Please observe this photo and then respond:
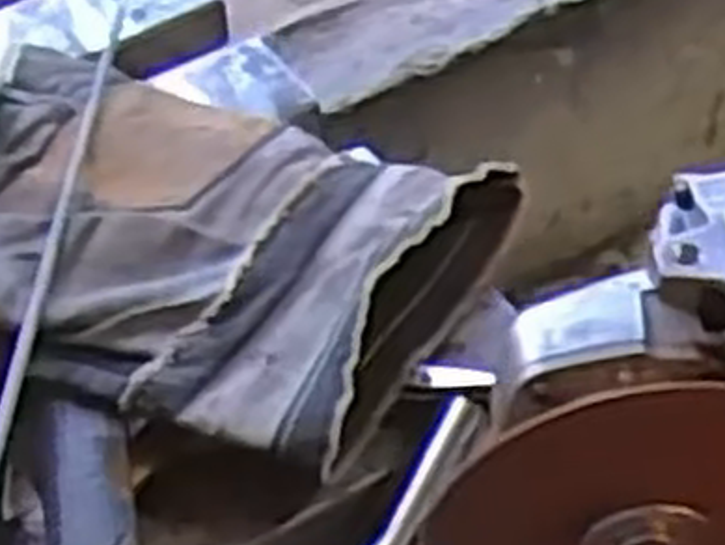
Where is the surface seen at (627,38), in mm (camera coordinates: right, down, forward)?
(251, -223, 1429)

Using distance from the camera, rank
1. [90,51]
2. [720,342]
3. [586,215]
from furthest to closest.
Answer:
[586,215] → [90,51] → [720,342]

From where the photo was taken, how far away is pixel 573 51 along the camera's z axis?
1392 mm

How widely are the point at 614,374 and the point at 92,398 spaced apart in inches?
6.23

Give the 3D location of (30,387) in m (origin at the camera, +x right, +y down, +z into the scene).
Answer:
(-0.098, 0.034, 0.426)

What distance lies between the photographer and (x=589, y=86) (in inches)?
56.49

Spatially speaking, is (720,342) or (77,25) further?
(77,25)

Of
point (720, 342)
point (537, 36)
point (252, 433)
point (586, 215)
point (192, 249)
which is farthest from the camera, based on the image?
point (586, 215)

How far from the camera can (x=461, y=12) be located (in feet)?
4.474

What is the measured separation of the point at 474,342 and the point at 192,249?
9.5 cm

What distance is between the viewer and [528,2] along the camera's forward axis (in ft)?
4.505

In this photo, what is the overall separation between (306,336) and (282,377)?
1.7 cm

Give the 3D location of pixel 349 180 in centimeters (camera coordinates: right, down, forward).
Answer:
(-0.4, -3.1, 48.9)

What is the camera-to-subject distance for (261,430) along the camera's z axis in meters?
0.404

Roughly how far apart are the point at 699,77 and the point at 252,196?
1.144m

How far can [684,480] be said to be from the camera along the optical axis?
1.058ft

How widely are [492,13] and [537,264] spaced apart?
364mm

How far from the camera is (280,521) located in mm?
429

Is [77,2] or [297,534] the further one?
[77,2]

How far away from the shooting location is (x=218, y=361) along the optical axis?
1.384 ft

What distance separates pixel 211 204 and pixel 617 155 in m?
1.157

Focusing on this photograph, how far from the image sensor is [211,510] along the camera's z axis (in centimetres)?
43.2
